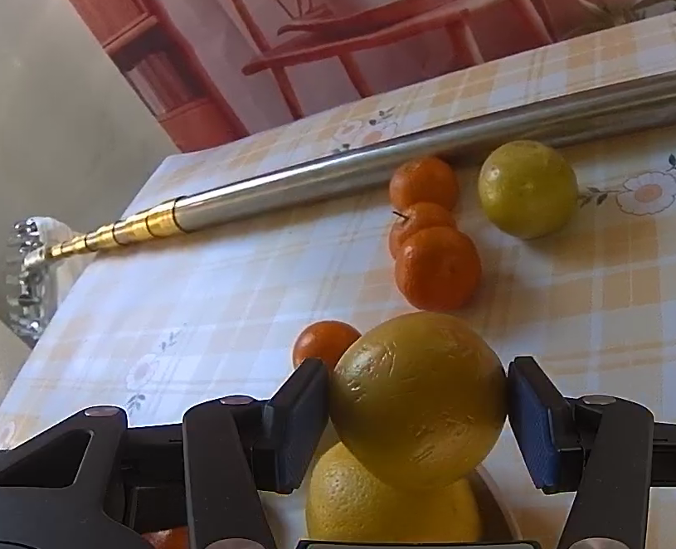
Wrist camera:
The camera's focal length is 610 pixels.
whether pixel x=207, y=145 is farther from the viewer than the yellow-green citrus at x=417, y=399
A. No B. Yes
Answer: B
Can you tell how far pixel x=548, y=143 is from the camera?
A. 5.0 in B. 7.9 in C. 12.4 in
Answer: C
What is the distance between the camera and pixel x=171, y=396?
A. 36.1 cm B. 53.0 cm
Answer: A
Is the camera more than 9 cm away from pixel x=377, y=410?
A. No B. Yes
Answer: B
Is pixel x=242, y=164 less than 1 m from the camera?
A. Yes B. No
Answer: A
